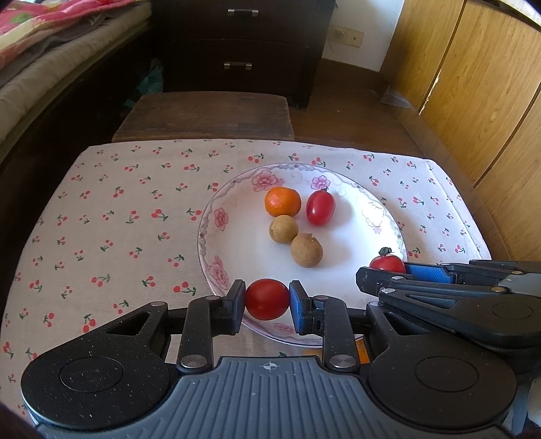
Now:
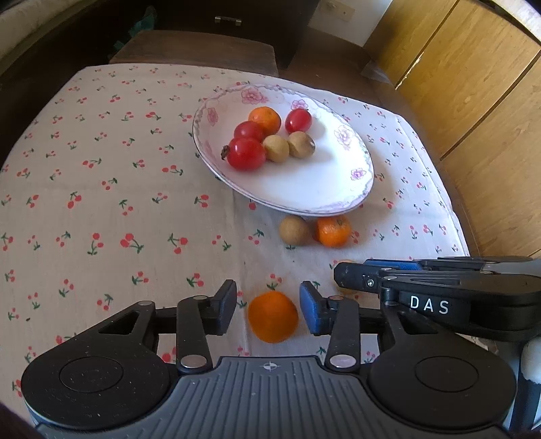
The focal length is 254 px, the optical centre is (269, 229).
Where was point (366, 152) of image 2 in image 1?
[398, 236]
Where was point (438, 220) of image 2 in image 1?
hidden
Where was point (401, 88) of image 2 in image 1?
[424, 113]
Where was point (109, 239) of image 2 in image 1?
hidden
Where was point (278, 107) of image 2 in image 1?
[296, 187]
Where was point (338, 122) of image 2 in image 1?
[366, 198]
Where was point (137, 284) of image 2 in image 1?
hidden
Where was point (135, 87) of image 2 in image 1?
[138, 175]
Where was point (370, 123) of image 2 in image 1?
[401, 181]
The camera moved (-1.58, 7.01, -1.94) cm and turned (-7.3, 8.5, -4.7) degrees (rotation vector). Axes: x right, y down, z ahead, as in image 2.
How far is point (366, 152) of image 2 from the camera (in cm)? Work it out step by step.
In image 1: (398, 236)
Lens distortion: too large to triangulate
Depth ≈ 25.4 cm
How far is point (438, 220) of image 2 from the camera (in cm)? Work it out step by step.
In image 1: hidden, so can't triangulate
Depth ≈ 28.9 cm
